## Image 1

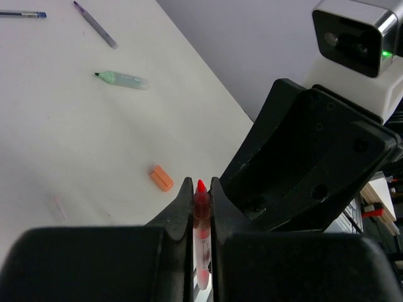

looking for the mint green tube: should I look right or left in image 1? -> Left.
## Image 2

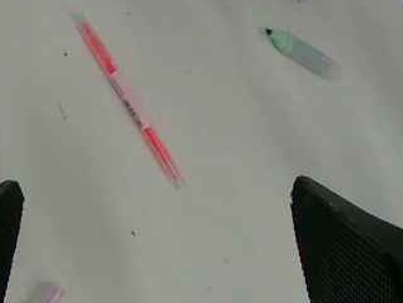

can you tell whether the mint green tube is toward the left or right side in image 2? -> Right.
